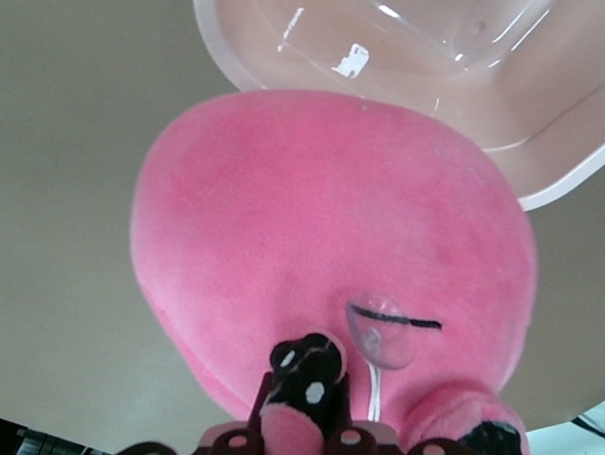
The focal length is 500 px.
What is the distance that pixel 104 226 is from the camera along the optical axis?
58.9 centimetres

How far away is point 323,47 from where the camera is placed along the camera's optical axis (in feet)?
1.230

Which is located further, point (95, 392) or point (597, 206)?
point (95, 392)

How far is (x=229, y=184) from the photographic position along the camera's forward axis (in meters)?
0.203

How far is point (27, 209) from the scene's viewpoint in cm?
59.0

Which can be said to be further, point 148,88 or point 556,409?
point 556,409

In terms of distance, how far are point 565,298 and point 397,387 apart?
46.8 centimetres

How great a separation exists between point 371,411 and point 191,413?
2.672ft

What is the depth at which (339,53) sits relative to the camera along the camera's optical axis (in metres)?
0.377

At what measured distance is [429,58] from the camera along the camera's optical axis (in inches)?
14.92

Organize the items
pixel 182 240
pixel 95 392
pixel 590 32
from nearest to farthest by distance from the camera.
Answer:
1. pixel 182 240
2. pixel 590 32
3. pixel 95 392

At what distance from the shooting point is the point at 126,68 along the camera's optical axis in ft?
1.444

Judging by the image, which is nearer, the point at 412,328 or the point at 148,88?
the point at 412,328

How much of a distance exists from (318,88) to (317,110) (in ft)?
0.339

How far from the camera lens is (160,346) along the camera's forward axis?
2.470 ft

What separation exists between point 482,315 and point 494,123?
0.218 metres

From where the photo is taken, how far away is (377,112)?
0.703ft

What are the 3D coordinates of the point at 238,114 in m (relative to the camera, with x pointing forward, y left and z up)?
(0.218, 0.027, 0.049)

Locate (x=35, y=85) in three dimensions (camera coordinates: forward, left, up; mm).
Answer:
(469, 244, 130)

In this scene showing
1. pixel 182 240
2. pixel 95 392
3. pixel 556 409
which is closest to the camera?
pixel 182 240

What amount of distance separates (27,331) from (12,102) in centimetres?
43.1

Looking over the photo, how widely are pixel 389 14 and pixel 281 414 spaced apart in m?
0.324

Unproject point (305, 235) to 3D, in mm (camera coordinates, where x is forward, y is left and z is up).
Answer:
(187, -1, -3)
